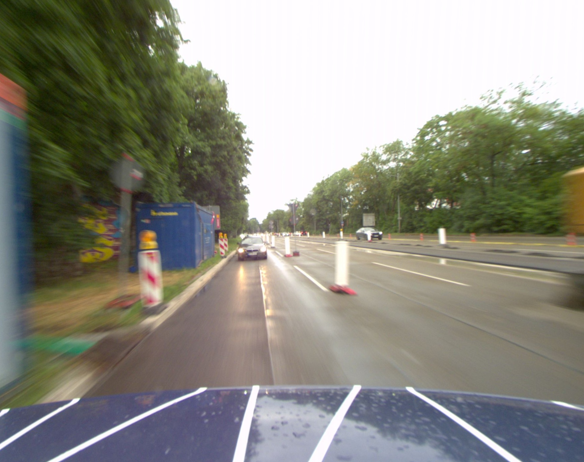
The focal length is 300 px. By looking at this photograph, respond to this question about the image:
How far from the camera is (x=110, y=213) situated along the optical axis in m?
15.9

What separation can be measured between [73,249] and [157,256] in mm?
4905

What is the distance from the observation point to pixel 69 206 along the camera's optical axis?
291 inches

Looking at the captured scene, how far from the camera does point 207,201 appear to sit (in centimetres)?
3063

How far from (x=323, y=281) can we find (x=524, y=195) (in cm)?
3650

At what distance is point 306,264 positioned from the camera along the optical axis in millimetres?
15397

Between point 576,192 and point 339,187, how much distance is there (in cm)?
7697

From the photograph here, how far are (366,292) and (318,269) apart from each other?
16.7 ft

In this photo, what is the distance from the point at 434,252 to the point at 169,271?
15.7 meters

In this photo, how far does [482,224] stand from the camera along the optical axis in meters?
34.4

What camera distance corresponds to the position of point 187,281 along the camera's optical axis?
31.9 ft

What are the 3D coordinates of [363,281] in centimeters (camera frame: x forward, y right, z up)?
(982, 219, -160)

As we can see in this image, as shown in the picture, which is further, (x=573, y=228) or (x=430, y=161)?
(x=430, y=161)

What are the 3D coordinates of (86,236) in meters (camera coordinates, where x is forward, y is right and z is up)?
(7.53, -5.61, -0.16)

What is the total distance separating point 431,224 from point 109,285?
42.4m

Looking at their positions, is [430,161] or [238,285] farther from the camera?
[430,161]

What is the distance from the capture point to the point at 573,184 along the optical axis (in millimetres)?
5535

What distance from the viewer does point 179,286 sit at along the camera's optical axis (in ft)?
27.8

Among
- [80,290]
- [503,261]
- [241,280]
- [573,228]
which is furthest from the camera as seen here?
[503,261]

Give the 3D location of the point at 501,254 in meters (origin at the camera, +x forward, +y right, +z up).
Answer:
(16.70, 10.49, -1.20)

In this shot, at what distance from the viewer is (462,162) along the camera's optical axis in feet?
109

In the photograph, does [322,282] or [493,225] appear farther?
[493,225]

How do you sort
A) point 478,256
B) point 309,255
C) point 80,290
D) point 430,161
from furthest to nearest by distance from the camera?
point 430,161
point 309,255
point 478,256
point 80,290
